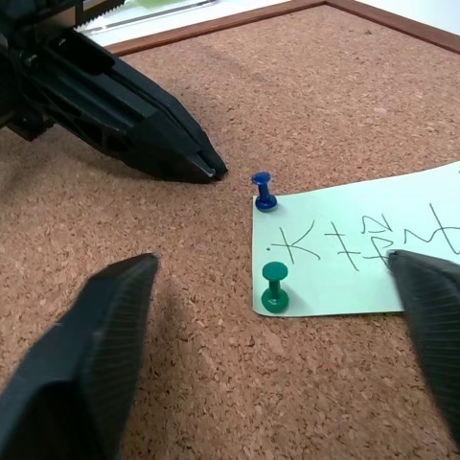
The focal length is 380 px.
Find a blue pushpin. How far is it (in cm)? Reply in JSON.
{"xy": [265, 190], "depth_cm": 12.9}
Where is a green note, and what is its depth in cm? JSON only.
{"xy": [395, 244], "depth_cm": 11.9}
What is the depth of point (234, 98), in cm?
19.2
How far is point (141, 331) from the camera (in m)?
0.091
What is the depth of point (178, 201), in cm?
13.9
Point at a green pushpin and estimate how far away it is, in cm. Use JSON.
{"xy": [272, 286], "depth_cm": 10.1}
